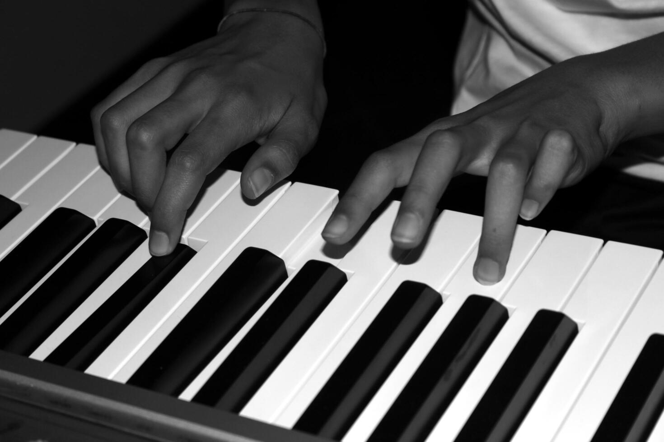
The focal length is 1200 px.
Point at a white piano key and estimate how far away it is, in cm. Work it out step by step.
Location: (214, 261)
Edges: (91, 372), (322, 187)
Apparent size = sqrt((322 - 91)^2 + (372 - 187)^2) = 296 px
Actual size ≈ 12.1 cm
Distance = focal length * actual size / apparent size = 1200 * 12.1 / 296 = 49.1 cm
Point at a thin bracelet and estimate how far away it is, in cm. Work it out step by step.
Location: (280, 12)
Edges: (226, 15), (321, 30)
Apparent size = sqrt((321 - 226)^2 + (30 - 15)^2) = 96 px
Actual size ≈ 5.2 cm
Distance = focal length * actual size / apparent size = 1200 * 5.2 / 96 = 65.0 cm
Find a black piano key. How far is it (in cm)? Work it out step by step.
Location: (212, 321)
Edges: (148, 388), (274, 255)
Apparent size = sqrt((274 - 148)^2 + (388 - 255)^2) = 183 px
Actual size ≈ 7.0 cm
Distance = focal length * actual size / apparent size = 1200 * 7.0 / 183 = 45.9 cm
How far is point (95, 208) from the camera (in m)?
0.53
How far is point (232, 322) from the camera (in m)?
0.46
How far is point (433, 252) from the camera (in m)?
0.47
